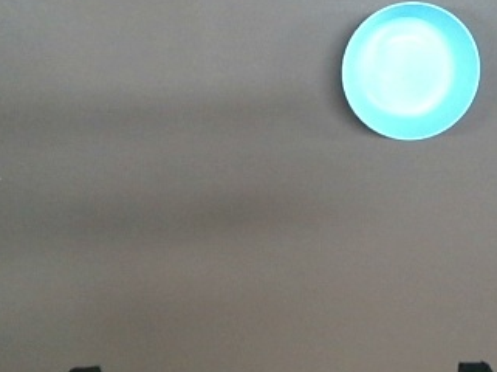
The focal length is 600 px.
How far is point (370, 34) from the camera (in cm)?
53.5
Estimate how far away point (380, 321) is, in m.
0.616
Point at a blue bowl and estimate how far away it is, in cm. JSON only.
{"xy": [411, 70], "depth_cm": 54.8}
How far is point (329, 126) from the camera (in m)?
0.574
